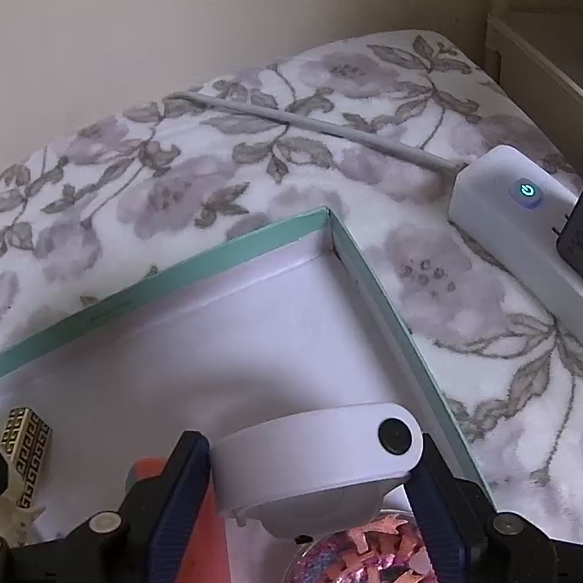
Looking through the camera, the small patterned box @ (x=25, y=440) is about 166 mm away.
